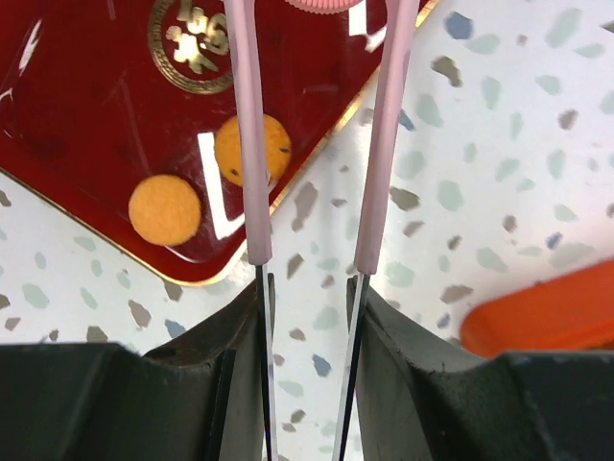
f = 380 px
Operator: How far away does the orange cookie at x=165, y=204 sit from the point where this was shot? I need it in cm.
Robot: approx. 21.7cm
Operator: How far off is the glossy red tray at x=106, y=109 from the orange cookie at x=165, y=204? I need it in cm.
Robot: approx. 6.1cm
Operator: What's the minimum gripper opening that fits around the orange cookie at x=165, y=204? I need it in cm.
Robot: approx. 4.2cm
